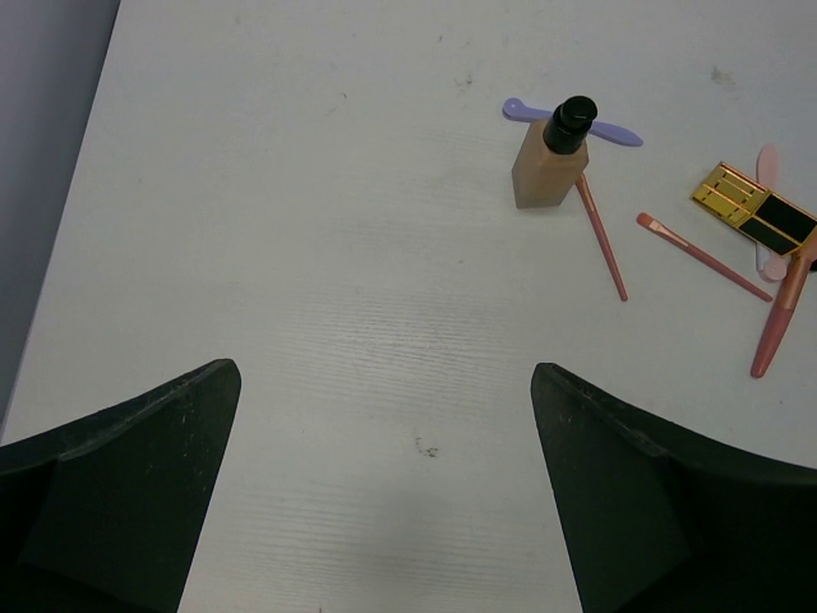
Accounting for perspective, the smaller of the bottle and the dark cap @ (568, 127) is the dark cap.
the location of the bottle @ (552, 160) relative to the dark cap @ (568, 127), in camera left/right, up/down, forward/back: 2 mm left, 11 mm down and 23 mm forward
